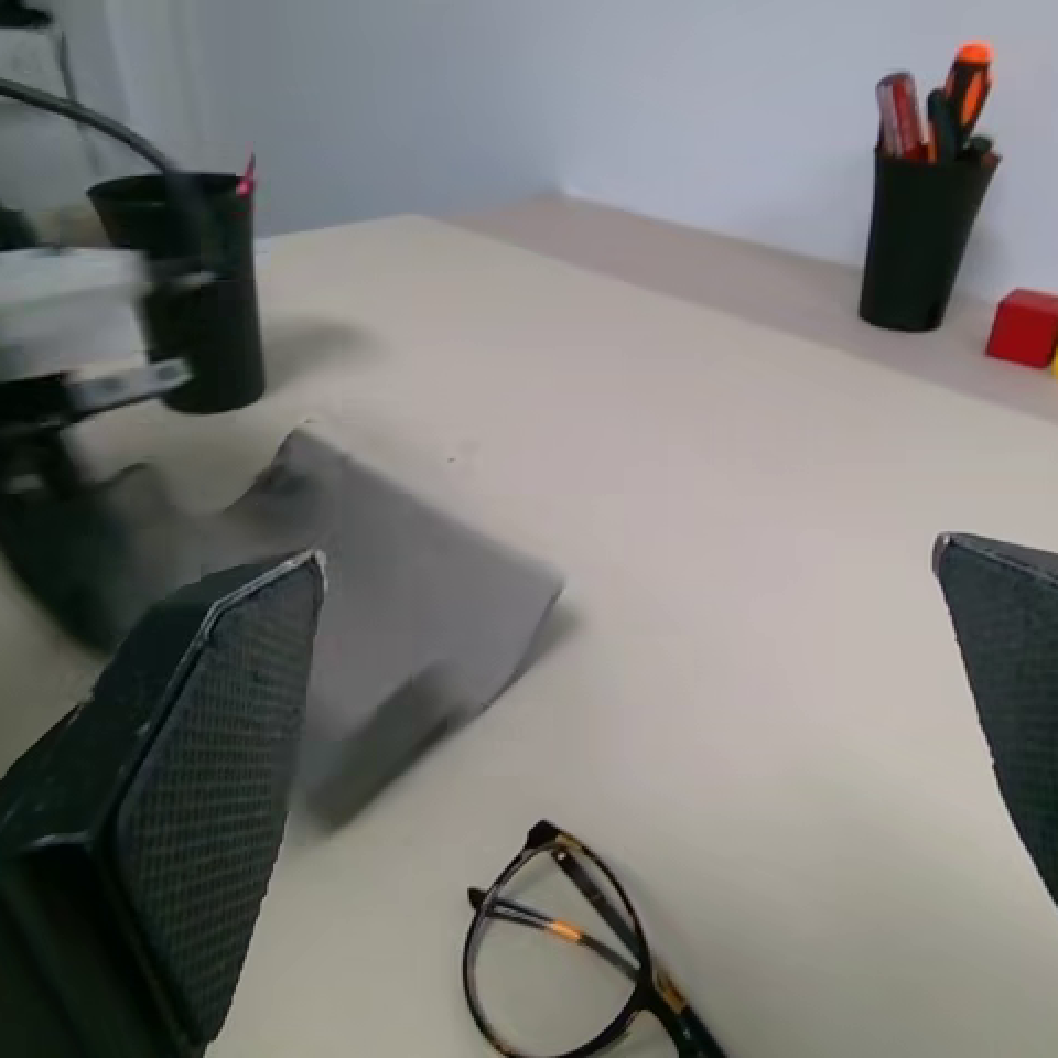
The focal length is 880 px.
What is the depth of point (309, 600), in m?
0.10
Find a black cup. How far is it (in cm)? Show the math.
Location: (902, 285)
Endpoints: (918, 330), (936, 163)
Span in pixels = √((936 - 918)² + (330 - 163)²) = 168 px
Physical span ≈ 11.4 cm
Distance from the camera = focal length · physical span / span in pixels = 880 · 11.4 / 168 = 59.7 cm
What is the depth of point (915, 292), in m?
0.61
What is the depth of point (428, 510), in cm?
39.4
